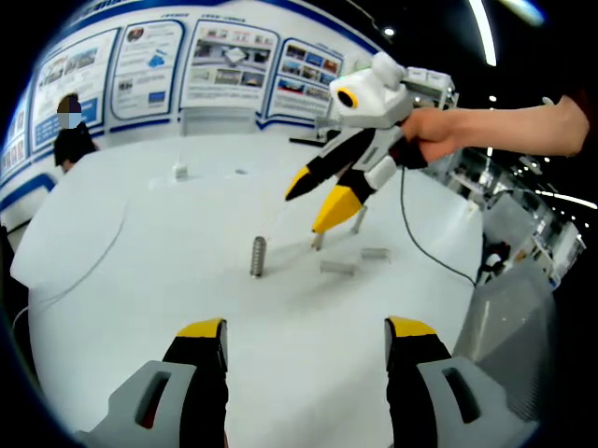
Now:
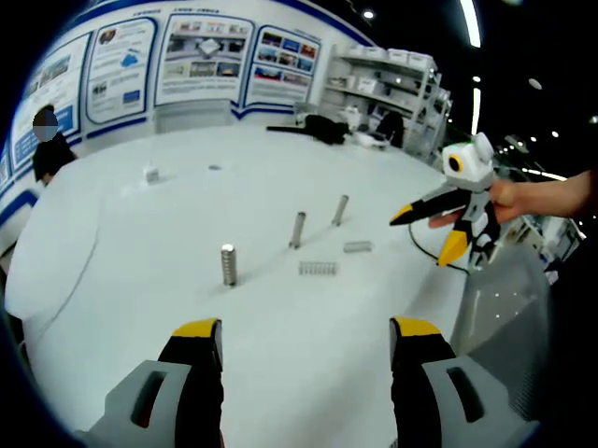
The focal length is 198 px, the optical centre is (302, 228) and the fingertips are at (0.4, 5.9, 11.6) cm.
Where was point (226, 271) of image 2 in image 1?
[255, 261]
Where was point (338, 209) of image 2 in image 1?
[358, 218]
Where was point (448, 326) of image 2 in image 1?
[454, 333]
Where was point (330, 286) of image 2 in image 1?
[347, 286]
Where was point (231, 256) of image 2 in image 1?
[262, 247]
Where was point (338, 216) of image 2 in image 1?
[357, 224]
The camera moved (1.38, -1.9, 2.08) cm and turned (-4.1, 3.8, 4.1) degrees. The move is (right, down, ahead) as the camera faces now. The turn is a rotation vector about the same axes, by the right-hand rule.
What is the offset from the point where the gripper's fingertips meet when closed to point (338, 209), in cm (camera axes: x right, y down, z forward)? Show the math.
In image 1: (358, 218)
Lens distortion: small
Corrected for the turn = (358, 218) rotated by (4.1, -3.8, -4.1) degrees = (343, 201)
Shift in y = 201 - 209 = -8 px, too small to triangulate
Estimated depth ≈ 34.0 cm
Right of the camera = (x - centre x) * depth / focal length = (338 - 302) * 34.0 / 198 = 6.2 cm
Down from the camera = (y - centre y) * depth / focal length = (209 - 228) * 34.0 / 198 = -3.3 cm
From the fingertips = (right, down, depth) - fingertips = (6.2, -3.3, 34.0) - (0.4, 5.9, 11.6) = (5.8, -9.2, 22.4) cm
Between the fingers? no
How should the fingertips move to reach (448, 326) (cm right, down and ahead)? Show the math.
In image 1: (454, 333)
Lens distortion: large, but it has little effect on this depth
Corrected for the turn = (454, 333) rotated by (4.1, -3.8, -4.1) degrees = (436, 301)
Shift in y = 301 - 326 = -25 px
Pixels from centre = 301 - 228 = 73 px
Depth = (focal length * move down - pixels from centre * move ahead) / shift = (198 * (-1.9) - 73 * 2.08) / (-25) = (-376.2 - 151.84) / (-25) = -528.04 / (-25) = 21.1 cm
Right of the camera ≈ 22.1 cm
Down from the camera ≈ 14.8 cm
From the fingertips = (right, down, depth) - fingertips = (22.1, 14.8, 21.1) - (0.4, 5.9, 11.6) = (21.7, 8.9, 9.5) cm
Between the fingers? no
